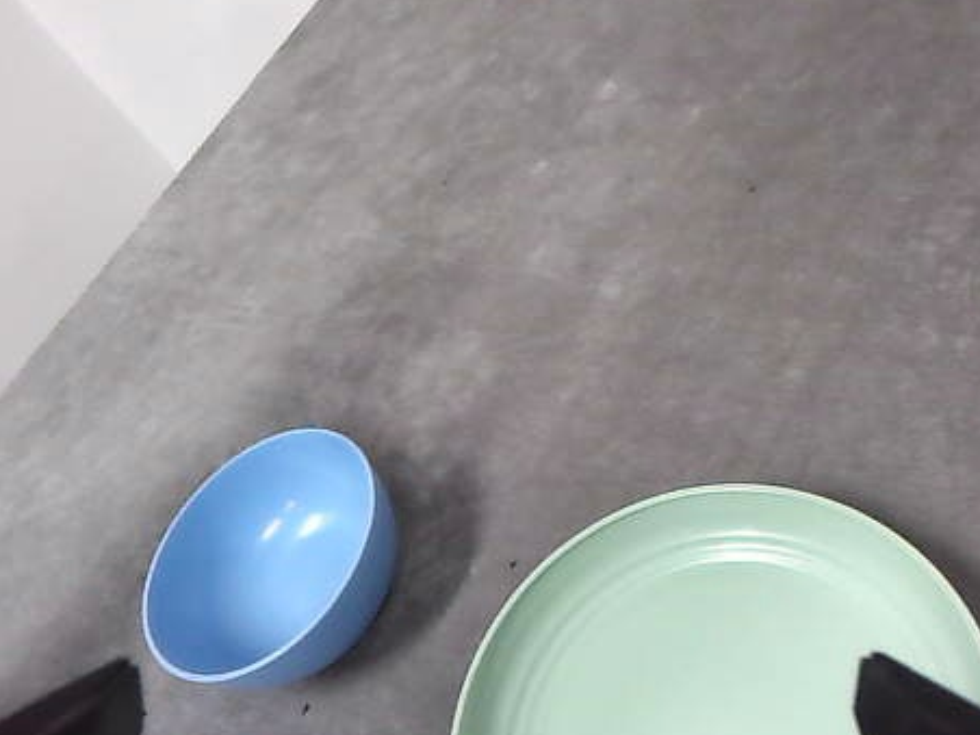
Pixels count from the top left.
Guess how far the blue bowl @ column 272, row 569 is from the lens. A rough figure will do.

It's about 52 cm away.

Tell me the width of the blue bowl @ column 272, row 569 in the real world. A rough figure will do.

The blue bowl @ column 272, row 569: about 13 cm.

